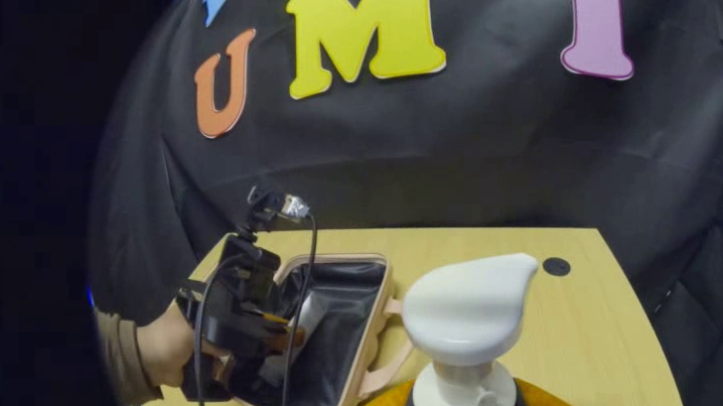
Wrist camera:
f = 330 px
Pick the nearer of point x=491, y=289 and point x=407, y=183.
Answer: point x=491, y=289
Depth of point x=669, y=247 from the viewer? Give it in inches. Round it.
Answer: ~23 inches
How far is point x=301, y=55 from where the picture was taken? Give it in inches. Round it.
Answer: ~27 inches
